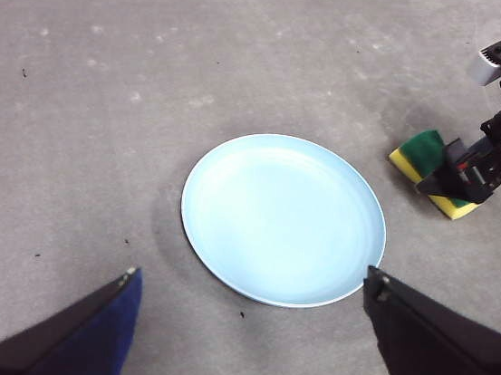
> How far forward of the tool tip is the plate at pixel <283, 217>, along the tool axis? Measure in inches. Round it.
11 inches
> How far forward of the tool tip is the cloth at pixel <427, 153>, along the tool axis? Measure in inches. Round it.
13 inches
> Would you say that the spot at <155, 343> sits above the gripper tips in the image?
no
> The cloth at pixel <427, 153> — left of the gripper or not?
no
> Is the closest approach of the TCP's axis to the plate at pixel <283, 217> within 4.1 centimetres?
no
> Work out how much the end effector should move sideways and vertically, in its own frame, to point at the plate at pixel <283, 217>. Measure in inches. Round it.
right: 1 inch and down: 4 inches
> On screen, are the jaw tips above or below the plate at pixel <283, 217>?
below
